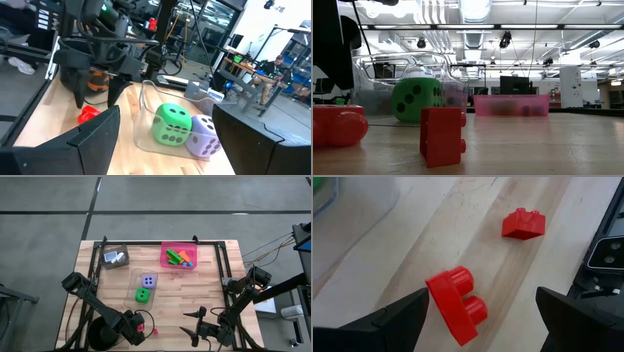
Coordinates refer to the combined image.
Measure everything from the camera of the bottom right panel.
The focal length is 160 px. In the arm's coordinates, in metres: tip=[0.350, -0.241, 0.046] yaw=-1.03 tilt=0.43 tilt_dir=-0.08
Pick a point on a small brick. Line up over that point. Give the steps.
Small brick: pixel (523, 224)
Where the gripper would land: (474, 288)
Offset right in the image ≈ 0.047 m
Offset up in the image ≈ 0.058 m
Image right, in the arm's axes = (cos(yaw), sin(yaw)) = (cos(-1.03), sin(-1.03)) = (0.515, -0.857)
Image up, in the arm's axes = (-sin(yaw), cos(yaw)) = (0.857, 0.515)
Move = offset right × image right + offset up × image up = 0.047 × (0.515, -0.857) + 0.058 × (0.857, 0.515) = (0.074, -0.010) m
Target = tip + move = (0.350, -0.241) + (0.074, -0.010) = (0.424, -0.251) m
Distance to move = √(0.074² + (-0.010)²) = 0.075 m
Already lined up (within 0.02 m)? 0.075 ≥ 0.02, so no
